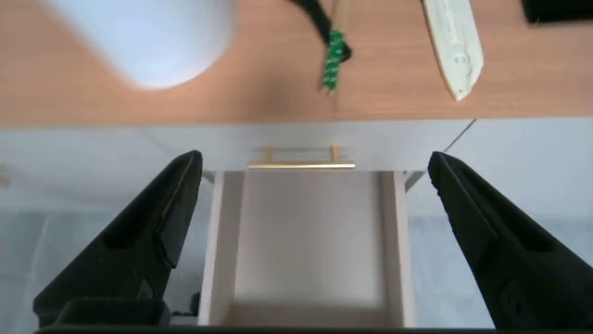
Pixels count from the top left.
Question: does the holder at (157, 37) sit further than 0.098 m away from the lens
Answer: yes

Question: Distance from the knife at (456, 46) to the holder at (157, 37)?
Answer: 0.272 m

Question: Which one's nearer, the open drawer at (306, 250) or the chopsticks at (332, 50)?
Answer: the chopsticks

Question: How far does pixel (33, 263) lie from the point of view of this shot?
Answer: 1.040 m

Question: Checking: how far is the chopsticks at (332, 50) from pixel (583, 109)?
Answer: 0.238 m

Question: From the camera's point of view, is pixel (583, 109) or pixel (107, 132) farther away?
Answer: pixel (107, 132)

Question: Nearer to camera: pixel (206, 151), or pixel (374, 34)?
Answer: pixel (374, 34)

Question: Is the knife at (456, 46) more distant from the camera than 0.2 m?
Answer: yes

